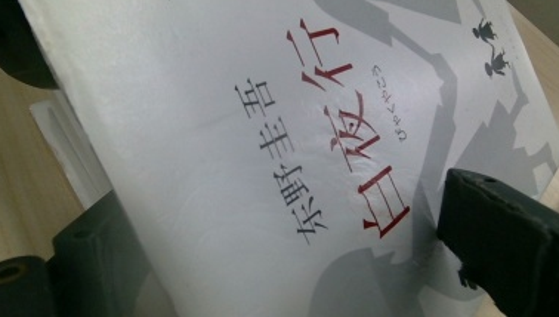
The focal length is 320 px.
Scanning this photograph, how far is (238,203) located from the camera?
0.210 ft

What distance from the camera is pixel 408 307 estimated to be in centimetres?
8.6

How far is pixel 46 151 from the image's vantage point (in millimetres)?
113

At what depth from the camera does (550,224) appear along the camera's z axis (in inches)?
2.47

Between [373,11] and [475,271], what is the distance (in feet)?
0.236

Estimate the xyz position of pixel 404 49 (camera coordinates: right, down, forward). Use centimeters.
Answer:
(3.6, -3.2, 9.5)

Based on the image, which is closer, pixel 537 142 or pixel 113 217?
pixel 113 217

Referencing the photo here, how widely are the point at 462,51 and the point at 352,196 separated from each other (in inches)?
3.02

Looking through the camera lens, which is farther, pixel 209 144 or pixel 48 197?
pixel 48 197

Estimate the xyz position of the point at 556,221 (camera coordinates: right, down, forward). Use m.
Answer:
(0.055, 0.012, 0.064)

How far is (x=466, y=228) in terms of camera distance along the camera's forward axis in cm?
7.8

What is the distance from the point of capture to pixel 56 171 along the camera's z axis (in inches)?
4.39

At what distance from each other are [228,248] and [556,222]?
6.5cm

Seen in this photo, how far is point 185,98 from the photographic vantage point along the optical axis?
62 mm

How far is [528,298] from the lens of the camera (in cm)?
6.4

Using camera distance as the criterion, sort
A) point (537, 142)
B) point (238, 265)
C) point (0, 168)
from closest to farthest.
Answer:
point (238, 265) < point (0, 168) < point (537, 142)

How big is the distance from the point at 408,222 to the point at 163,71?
0.223 ft

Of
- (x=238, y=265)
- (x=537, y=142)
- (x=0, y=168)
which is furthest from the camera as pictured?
(x=537, y=142)

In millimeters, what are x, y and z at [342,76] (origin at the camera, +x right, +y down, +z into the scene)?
(15, -20, 78)

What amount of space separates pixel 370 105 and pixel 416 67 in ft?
0.088

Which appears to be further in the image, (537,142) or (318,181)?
(537,142)

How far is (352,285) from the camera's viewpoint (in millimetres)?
77
